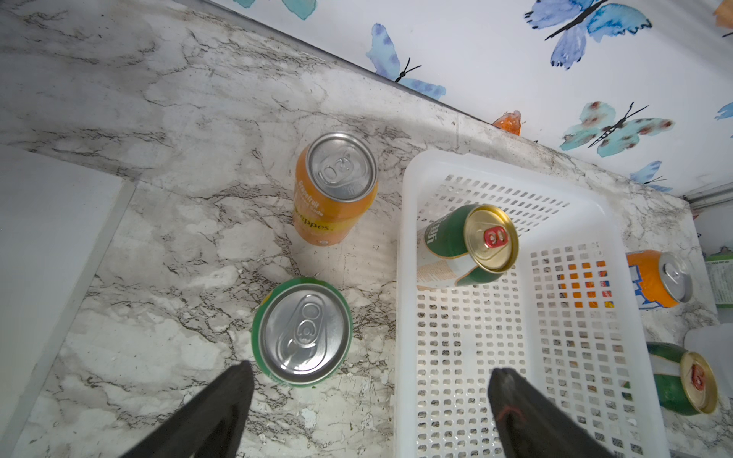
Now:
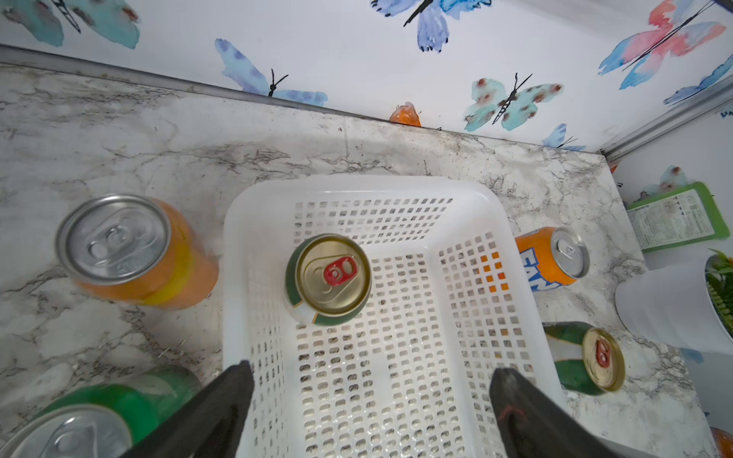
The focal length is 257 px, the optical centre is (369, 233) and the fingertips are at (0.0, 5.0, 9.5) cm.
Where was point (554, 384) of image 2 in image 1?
[652, 393]
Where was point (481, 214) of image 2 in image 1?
[592, 224]
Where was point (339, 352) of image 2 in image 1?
[437, 318]
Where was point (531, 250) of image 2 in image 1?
[635, 267]
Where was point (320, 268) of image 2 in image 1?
[481, 229]
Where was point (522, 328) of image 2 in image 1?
[622, 334]
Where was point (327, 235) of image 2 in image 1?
[485, 205]
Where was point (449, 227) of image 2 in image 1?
[552, 231]
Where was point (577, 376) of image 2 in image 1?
[670, 392]
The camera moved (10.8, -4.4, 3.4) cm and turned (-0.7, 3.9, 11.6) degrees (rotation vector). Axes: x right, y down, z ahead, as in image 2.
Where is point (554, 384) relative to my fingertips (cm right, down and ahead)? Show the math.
Same point in image 1: (652, 393)
Lens distortion: small
With the camera's turn undone = (652, 393) rotated by (0.7, -3.9, -11.6) degrees = (638, 324)
Parallax in x = 638 - 554 = 84 px
Pixels from centre = 638 - 369 = 269 px
Depth = (focal length * move right - pixels from centre * move ahead) / parallax = (257 * 10.8 - 269 * 3.4) / 84 = (2775.6 - 914.6) / 84 = 1861 / 84 = 22.2 cm
Right of the camera ≈ 16.0 cm
Down from the camera ≈ 12.2 cm
Offset = (right, down, depth) - fingertips = (16.0, 12.2, 22.2) - (0.0, 5.0, 9.5) = (16.0, 7.2, 12.7) cm
Would closing now pinch that exact spot? no
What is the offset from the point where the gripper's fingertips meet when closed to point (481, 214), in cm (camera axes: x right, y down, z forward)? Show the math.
Same point in image 1: (592, 224)
Lens distortion: small
With the camera's turn undone = (592, 224) rotated by (0.7, -3.9, -11.6) degrees = (557, 181)
Parallax in x = 557 - 481 = 76 px
Pixels from centre = 557 - 369 = 188 px
Depth = (focal length * move right - pixels from centre * move ahead) / parallax = (257 * 10.8 - 188 * 3.4) / 76 = (2775.6 - 639.2) / 76 = 2136.4 / 76 = 28.1 cm
Right of the camera ≈ 12.3 cm
Down from the camera ≈ -1.9 cm
Offset = (right, down, depth) - fingertips = (12.3, -1.9, 28.1) - (0.0, 5.0, 9.5) = (12.3, -6.9, 18.6) cm
Would closing now pinch that exact spot? no
